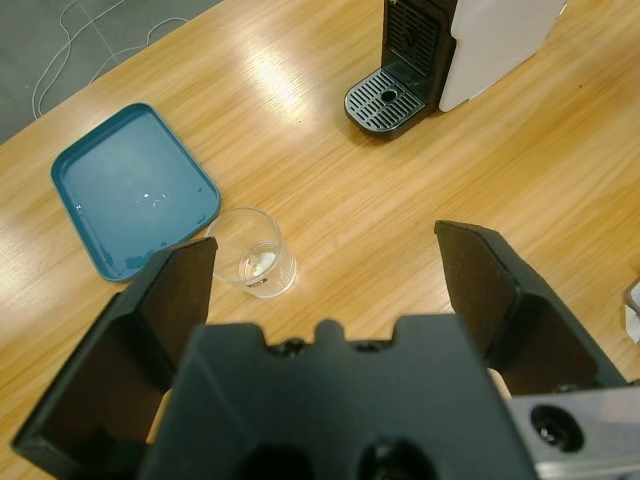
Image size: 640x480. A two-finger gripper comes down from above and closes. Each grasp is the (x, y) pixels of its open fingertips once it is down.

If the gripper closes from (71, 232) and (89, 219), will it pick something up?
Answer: Yes

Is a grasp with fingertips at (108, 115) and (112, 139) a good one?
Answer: Yes

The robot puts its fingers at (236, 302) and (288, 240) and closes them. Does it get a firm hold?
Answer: Yes

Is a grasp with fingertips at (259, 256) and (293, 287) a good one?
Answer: Yes

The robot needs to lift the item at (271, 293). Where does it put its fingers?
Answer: [[240, 312], [295, 235]]

